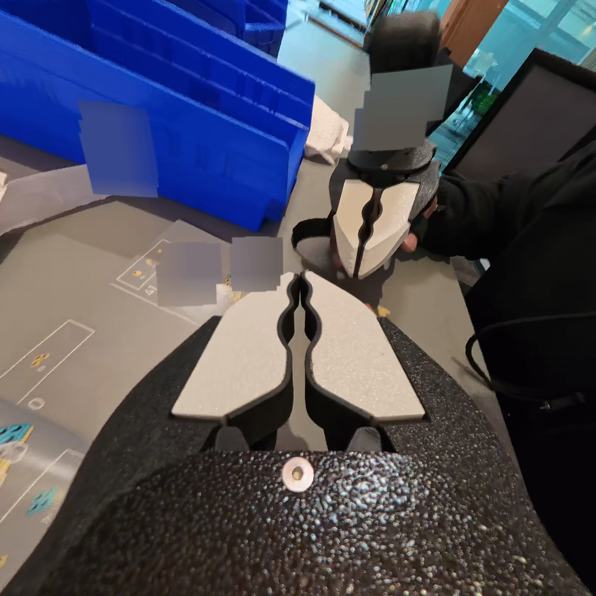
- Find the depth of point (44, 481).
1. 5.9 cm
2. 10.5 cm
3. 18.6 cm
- 2
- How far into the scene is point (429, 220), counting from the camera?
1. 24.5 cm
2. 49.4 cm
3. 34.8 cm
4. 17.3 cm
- 3
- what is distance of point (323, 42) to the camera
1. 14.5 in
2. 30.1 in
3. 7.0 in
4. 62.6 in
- 4
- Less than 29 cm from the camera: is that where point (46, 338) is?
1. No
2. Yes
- 2
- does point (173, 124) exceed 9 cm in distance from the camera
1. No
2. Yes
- 2
